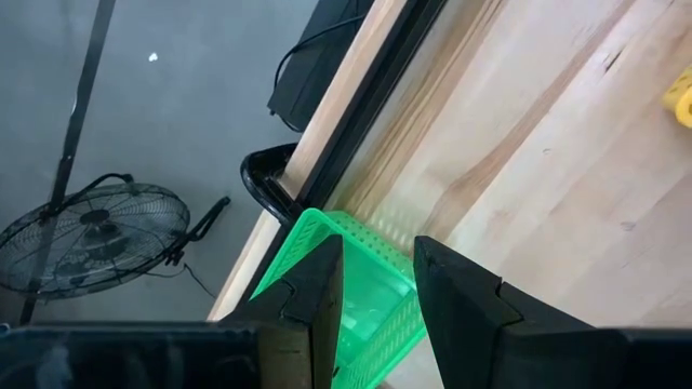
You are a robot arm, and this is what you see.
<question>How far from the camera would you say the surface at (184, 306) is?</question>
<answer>1.62 m</answer>
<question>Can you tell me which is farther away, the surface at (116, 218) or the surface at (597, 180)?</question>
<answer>the surface at (116, 218)</answer>
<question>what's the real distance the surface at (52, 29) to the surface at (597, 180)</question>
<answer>2.07 m</answer>
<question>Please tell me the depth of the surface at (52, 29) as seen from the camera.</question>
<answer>1.51 m</answer>
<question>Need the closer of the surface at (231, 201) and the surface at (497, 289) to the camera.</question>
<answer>the surface at (497, 289)</answer>
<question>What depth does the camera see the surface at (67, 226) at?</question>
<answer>1.18 m</answer>
